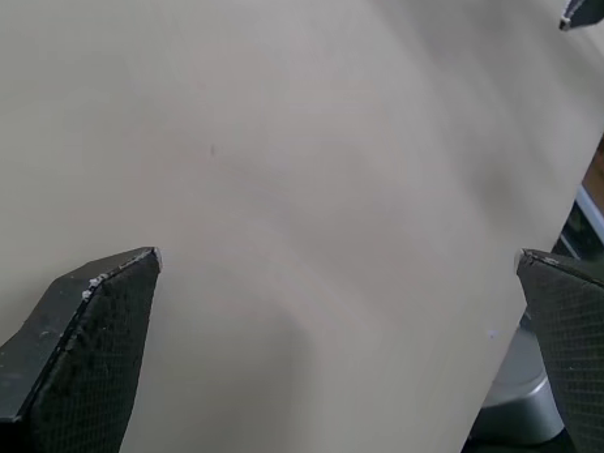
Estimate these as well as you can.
is pixel (326, 209) further away than 0.26 m from cam
[1] Yes
[2] No
Answer: [2] No
Distance from camera: which is greater, pixel (124, 253) or pixel (337, 122)?
[1] pixel (124, 253)
[2] pixel (337, 122)
Answer: [2] pixel (337, 122)
Quick one: how much further out is pixel (367, 176) than pixel (253, 325)?
[1] 0.188 m
[2] 0.086 m
[3] 0.040 m
[4] 0.410 m
Answer: [3] 0.040 m
How far away does pixel (111, 17) sit from the point where this was shot?
[1] 0.062 m
[2] 0.114 m
[3] 0.209 m
Answer: [2] 0.114 m
